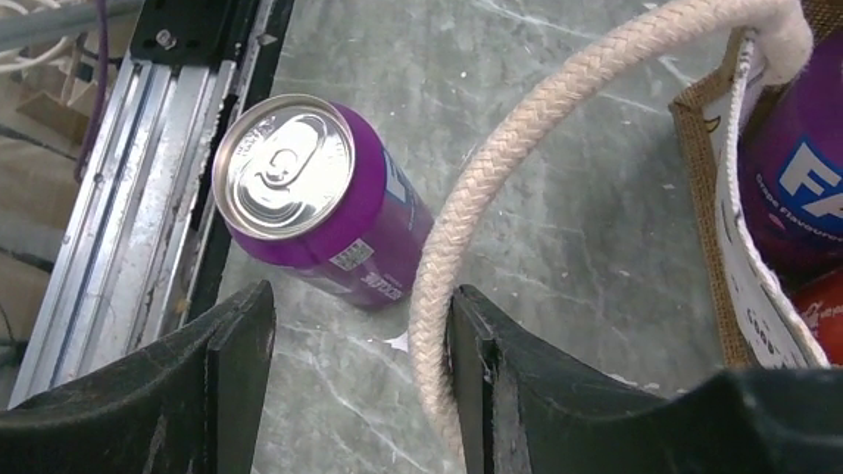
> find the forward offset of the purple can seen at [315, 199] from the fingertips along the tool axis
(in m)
0.047
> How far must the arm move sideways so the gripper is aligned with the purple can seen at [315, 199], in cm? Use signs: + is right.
-2.0
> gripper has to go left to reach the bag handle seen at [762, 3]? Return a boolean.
false
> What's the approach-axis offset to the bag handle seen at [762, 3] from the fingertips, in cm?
3.1
